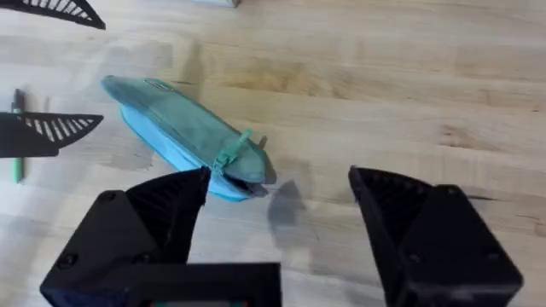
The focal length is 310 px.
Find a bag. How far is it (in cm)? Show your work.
Pixel: (184, 136)
Opposite edges: (108, 94), (272, 183)
Span in the image = √((272 − 108)² + (183 − 94)²) = 187 px
True span ≈ 22.0 cm
Distance from the camera = focal length × true span ÷ span in the image = 310 × 22.0 ÷ 187 = 36.5 cm
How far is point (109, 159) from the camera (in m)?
0.449
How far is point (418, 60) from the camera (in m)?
0.411
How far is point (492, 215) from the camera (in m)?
0.366
